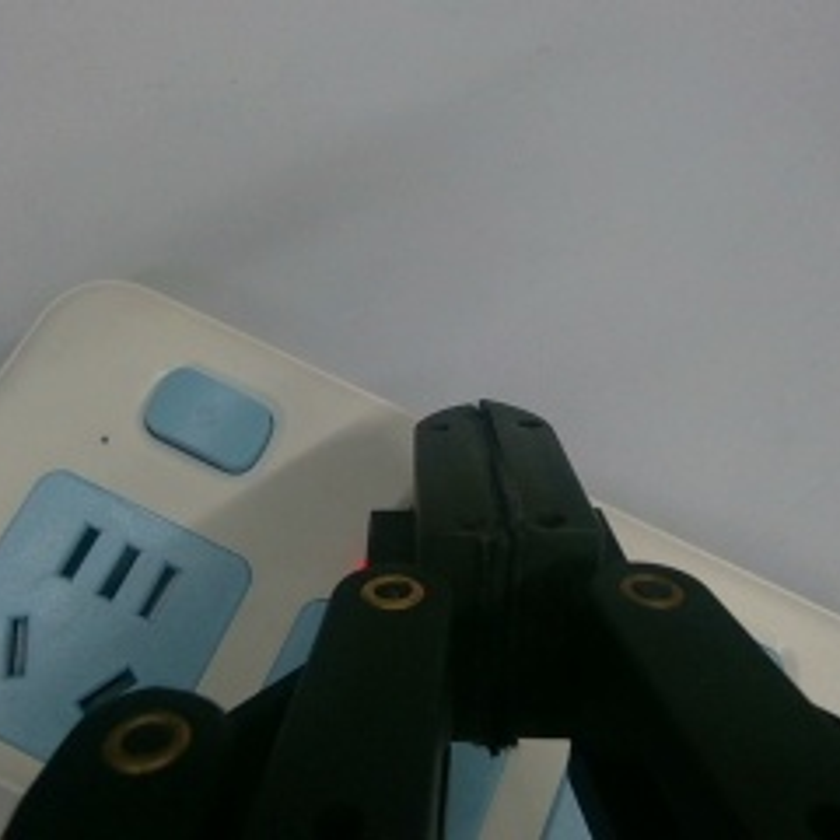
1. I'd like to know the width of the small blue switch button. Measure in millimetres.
11
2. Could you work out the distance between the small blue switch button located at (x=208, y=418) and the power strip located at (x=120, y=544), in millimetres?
22
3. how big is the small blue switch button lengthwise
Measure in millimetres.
18
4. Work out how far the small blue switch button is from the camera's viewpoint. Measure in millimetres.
113
